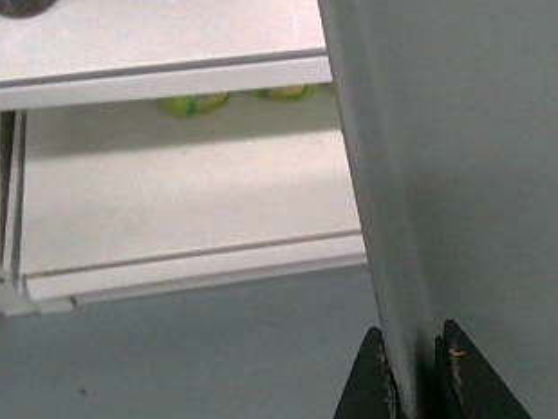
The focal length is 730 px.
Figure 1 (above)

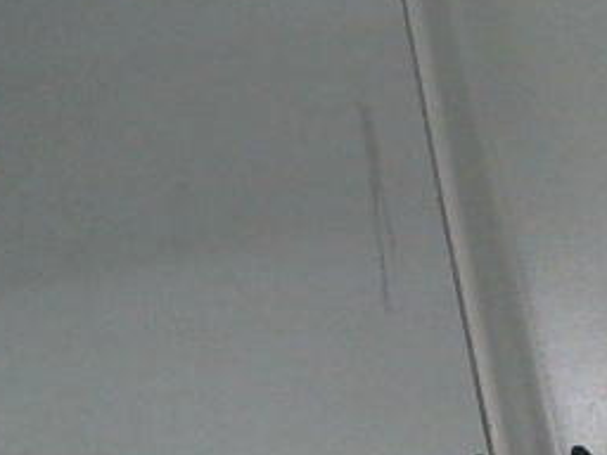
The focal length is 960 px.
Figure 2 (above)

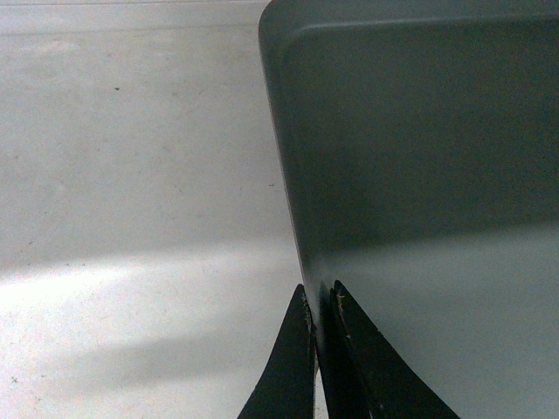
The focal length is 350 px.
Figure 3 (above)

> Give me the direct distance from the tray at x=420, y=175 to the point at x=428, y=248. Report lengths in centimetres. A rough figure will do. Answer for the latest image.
3 centimeters.
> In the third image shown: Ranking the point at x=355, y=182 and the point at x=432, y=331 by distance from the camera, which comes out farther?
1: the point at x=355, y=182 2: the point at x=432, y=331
1
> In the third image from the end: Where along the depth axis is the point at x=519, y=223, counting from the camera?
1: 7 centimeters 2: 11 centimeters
2
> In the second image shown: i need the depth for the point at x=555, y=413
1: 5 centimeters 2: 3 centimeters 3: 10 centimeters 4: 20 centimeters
3
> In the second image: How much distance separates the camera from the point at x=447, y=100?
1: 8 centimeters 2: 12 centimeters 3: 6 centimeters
2
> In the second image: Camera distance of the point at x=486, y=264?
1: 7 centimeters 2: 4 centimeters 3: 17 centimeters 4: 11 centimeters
4
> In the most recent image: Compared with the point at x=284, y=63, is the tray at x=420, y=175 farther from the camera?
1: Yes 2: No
2
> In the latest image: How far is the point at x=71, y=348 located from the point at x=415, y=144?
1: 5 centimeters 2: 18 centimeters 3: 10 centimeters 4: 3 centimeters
2
